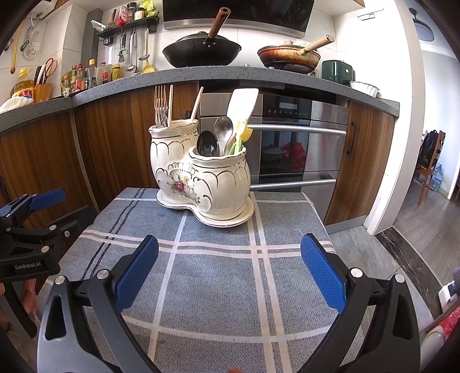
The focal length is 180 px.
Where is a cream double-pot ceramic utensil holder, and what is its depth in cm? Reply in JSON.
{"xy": [213, 184], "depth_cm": 22.3}
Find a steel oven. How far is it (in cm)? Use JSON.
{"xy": [294, 147], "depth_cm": 60.4}
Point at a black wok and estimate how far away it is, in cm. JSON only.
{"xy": [201, 48], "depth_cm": 51.6}
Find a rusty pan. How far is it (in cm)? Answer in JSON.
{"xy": [296, 58], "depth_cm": 58.3}
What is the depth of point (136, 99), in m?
0.446
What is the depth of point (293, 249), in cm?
22.8
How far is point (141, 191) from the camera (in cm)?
37.2
